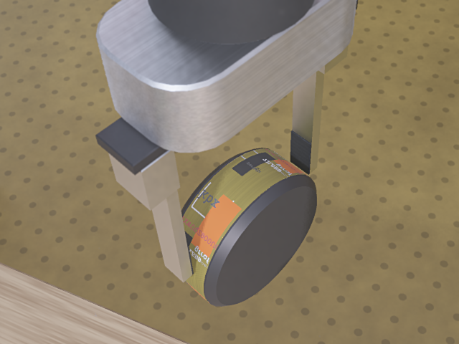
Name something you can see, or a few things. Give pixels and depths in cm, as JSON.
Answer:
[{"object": "can", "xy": [246, 224], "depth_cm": 34.3}]

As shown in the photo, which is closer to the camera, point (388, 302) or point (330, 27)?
point (330, 27)

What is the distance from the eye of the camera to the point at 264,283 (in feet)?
1.319

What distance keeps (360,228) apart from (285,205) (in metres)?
1.124

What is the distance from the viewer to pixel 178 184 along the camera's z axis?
0.289 meters

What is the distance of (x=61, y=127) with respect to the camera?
1.672 meters

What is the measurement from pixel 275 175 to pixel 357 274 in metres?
1.073

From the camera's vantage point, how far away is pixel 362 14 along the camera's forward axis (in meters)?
1.899

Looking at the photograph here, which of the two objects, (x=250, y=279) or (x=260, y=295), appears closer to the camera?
(x=250, y=279)

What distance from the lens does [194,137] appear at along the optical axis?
253mm

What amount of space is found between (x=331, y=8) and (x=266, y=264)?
0.553 ft

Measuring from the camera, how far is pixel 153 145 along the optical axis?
26.4 cm

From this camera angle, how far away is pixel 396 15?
189.2 cm

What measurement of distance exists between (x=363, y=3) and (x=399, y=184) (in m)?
0.631

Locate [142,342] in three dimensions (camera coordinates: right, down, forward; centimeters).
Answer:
(-6.4, 12.5, 52.2)

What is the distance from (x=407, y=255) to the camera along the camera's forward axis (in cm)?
140.9

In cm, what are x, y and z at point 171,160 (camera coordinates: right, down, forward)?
(-2.3, -0.5, 27.5)

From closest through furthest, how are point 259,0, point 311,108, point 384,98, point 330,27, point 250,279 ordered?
point 259,0
point 330,27
point 311,108
point 250,279
point 384,98
